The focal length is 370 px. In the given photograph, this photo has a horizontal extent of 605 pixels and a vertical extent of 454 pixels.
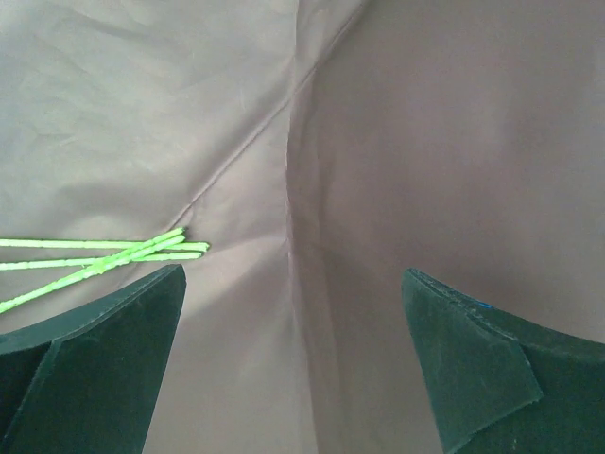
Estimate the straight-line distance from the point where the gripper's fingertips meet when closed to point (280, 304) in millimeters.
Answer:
141

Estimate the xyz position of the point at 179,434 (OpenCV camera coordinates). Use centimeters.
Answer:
(-9.5, 16.7, 30.1)

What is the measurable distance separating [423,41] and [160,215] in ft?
0.734

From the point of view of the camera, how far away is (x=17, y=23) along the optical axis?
25.0 centimetres

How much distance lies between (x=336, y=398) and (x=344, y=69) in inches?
9.92

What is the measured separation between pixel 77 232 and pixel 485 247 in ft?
0.966

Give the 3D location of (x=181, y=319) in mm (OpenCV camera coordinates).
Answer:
(-87, 68, 286)

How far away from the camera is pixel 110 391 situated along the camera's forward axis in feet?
0.302

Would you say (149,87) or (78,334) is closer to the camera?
(78,334)

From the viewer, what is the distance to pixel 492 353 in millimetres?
81

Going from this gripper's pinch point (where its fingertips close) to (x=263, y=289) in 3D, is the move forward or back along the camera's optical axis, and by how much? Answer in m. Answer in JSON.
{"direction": "forward", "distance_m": 0.133}

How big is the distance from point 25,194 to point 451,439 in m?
0.304

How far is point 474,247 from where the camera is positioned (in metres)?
0.260

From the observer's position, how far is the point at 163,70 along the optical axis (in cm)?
25.6

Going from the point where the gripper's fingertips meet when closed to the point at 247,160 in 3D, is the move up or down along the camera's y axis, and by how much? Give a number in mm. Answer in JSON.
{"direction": "up", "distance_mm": 68}

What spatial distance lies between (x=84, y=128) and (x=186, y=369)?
0.196 meters

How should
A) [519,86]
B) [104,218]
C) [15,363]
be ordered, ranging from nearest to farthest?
1. [15,363]
2. [519,86]
3. [104,218]

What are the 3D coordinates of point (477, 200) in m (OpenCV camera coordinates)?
(0.128, -0.021, 0.258)

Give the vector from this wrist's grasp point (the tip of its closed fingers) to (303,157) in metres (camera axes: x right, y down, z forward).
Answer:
(0.008, -0.070, 0.118)

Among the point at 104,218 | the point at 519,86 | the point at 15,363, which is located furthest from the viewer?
the point at 104,218

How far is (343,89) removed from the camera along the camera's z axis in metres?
0.263

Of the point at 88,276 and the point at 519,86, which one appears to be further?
the point at 88,276

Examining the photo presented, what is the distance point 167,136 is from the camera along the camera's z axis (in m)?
0.263

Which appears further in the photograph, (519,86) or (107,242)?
(107,242)

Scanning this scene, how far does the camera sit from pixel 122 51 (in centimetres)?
25.4

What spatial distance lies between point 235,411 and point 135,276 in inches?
5.31

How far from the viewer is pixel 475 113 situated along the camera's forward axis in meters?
0.256
